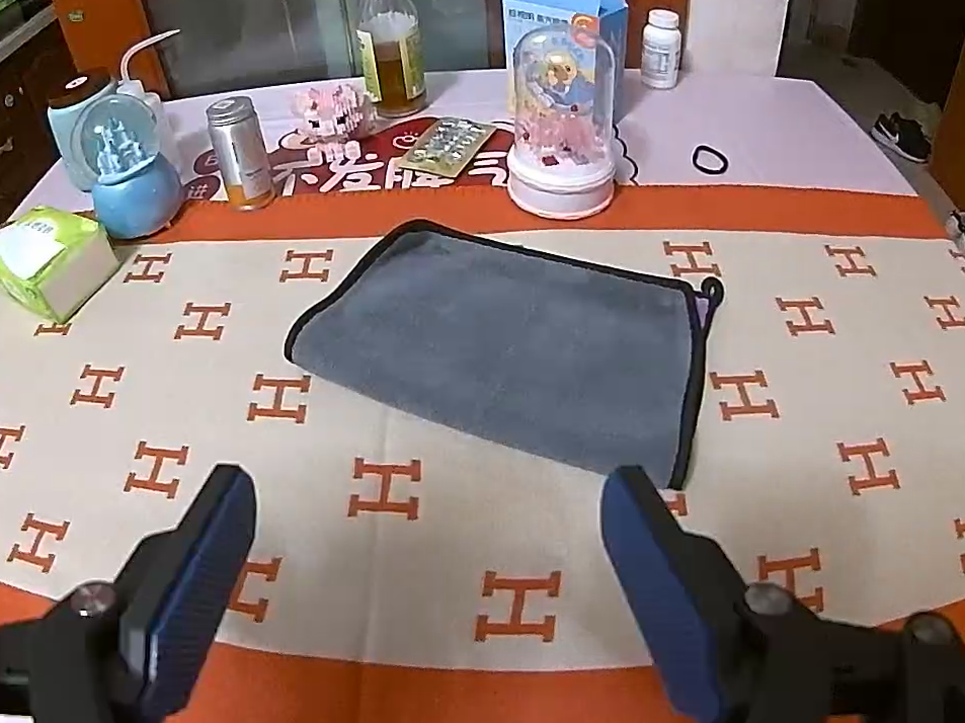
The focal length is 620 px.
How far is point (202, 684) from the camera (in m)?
0.309
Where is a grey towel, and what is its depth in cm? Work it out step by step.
Pixel: (568, 362)
Edges: (313, 306), (700, 384)
Apparent span = sqrt((700 - 313)**2 + (384 - 306)**2) = 395 px
True span ~ 30.6 cm
Depth = focal length * true span / apparent span = 620 * 30.6 / 395 = 48.0 cm
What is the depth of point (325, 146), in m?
0.684
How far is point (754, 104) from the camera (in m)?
0.719
